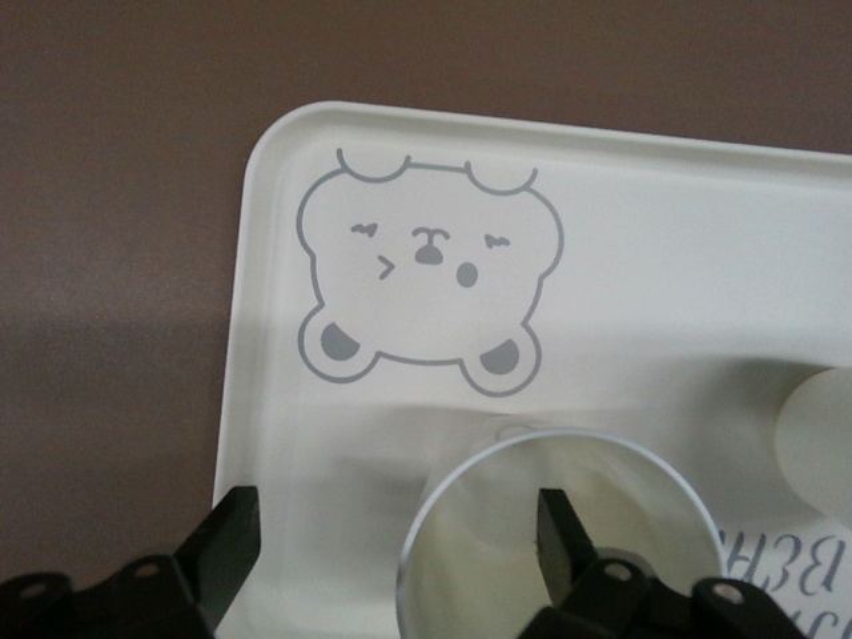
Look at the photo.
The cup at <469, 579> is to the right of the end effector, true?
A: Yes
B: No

A: Yes

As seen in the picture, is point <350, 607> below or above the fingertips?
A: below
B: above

A: below

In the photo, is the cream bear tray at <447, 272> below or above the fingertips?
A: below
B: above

B: above

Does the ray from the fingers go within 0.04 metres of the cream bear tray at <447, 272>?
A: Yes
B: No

B: No

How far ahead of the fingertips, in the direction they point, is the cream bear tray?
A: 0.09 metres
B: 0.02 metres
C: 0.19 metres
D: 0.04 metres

D: 0.04 metres

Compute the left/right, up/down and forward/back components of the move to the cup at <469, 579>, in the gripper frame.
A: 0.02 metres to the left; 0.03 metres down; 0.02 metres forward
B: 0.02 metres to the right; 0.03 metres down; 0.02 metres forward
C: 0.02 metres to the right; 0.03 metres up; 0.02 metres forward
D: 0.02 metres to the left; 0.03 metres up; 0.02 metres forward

B: 0.02 metres to the right; 0.03 metres down; 0.02 metres forward

